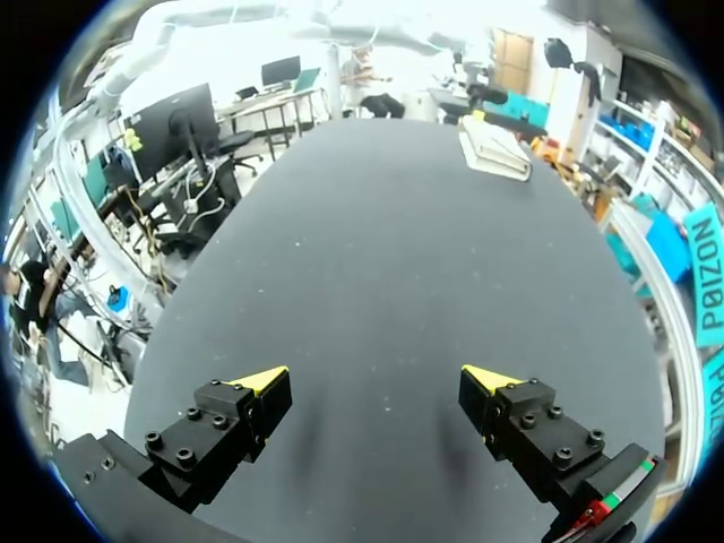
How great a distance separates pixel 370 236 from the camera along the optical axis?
0.275 metres

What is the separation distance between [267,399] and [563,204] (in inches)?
22.13

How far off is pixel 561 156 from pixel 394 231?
3.650m

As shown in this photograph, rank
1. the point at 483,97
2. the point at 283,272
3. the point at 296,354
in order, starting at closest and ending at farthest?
the point at 296,354 → the point at 283,272 → the point at 483,97

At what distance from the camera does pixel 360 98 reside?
75.78 inches

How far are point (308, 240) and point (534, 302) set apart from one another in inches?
10.53

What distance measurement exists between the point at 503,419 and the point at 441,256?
0.685ft

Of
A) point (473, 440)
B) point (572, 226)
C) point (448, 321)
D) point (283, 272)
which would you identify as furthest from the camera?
point (572, 226)

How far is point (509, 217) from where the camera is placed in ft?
1.026

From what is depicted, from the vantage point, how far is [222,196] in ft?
3.499

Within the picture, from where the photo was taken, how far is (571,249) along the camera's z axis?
27.8 cm

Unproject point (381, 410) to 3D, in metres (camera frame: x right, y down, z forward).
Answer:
(0.005, 0.095, 0.160)

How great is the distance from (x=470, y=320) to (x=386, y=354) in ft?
0.276

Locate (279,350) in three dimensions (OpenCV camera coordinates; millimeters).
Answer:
(-81, 59, 188)

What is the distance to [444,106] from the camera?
1049 millimetres

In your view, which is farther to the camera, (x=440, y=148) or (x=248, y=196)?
(x=440, y=148)

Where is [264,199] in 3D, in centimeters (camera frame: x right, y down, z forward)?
(-17.6, -13.0, 33.7)

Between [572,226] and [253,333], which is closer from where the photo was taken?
[253,333]

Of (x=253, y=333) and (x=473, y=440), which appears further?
(x=253, y=333)

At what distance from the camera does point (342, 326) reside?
204 millimetres

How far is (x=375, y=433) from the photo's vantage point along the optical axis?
148 mm

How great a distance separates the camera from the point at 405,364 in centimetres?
18.3

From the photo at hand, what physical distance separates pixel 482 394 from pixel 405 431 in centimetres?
9.0
